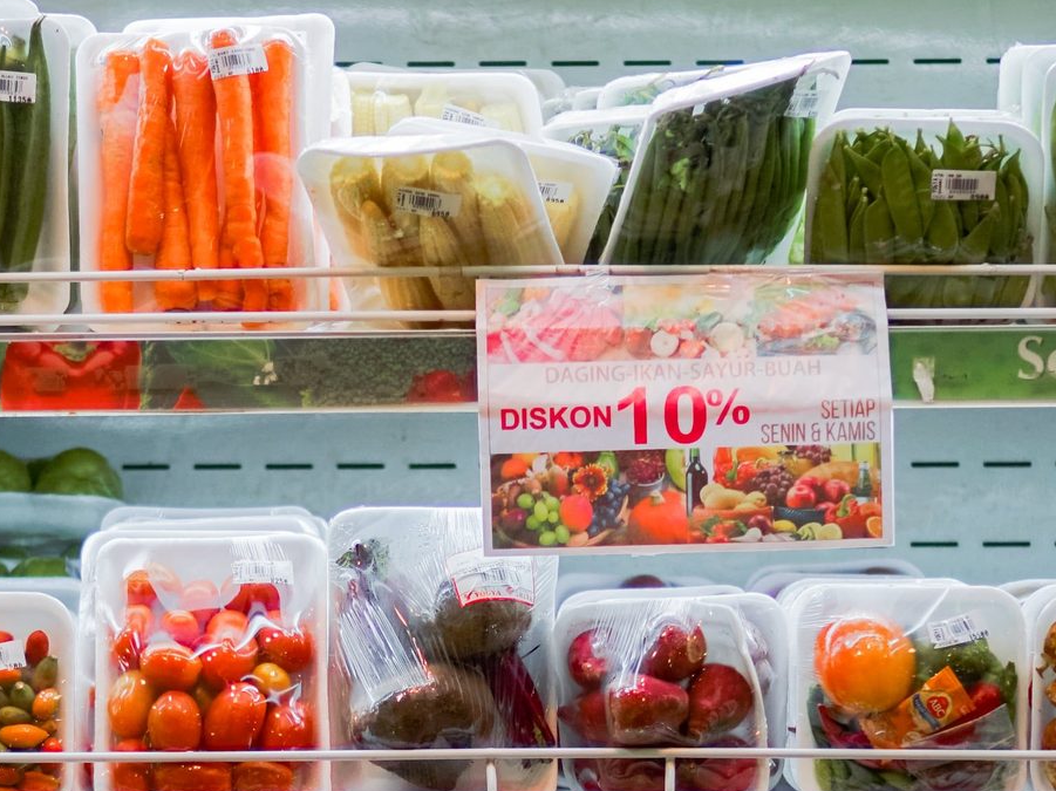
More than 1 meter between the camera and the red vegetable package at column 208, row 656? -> Yes.
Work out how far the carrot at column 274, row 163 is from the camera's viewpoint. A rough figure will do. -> 1.7 meters.
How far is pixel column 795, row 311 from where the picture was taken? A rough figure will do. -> 1.6 meters.
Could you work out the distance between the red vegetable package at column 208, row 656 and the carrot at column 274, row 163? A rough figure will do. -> 0.4 meters.
